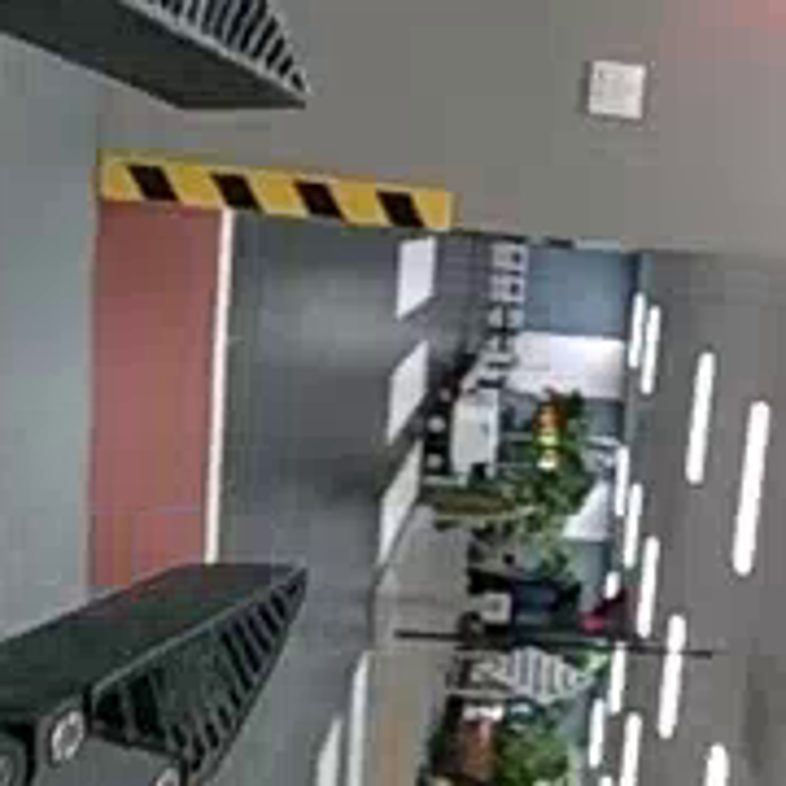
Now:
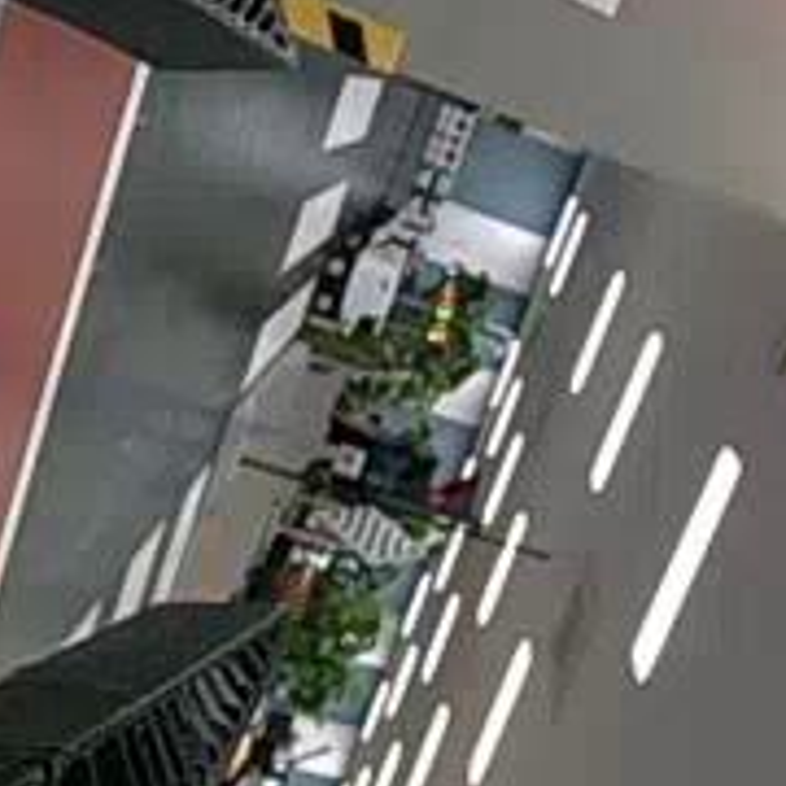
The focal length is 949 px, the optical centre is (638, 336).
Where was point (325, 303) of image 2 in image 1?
[435, 461]
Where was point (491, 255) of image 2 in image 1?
[577, 371]
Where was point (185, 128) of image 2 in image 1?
[272, 334]
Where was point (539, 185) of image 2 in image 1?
[604, 293]
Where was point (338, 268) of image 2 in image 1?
[438, 425]
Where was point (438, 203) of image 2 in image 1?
[515, 336]
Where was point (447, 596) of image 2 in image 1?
[625, 717]
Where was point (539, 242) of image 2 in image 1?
[619, 346]
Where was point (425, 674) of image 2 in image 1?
out of view
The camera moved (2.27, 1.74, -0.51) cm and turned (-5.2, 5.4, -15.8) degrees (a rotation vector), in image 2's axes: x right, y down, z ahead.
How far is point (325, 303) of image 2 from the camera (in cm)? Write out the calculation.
Match in image 1: (435, 461)
Lens distortion: small
Without the rotation = (435, 461) rotated by (5.2, -5.4, 15.8) degrees = (326, 304)
Shift in x = 326 - 325 = 1 px, too small to triangulate
Estimated depth: about 864.6 cm
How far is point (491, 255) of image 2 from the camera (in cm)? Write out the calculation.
Match in image 1: (577, 371)
Lens distortion: small
Without the rotation = (577, 371) rotated by (5.2, -5.4, 15.8) degrees = (492, 255)
Shift in x = 492 - 491 = 1 px, too small to triangulate
Estimated depth: about 989.1 cm
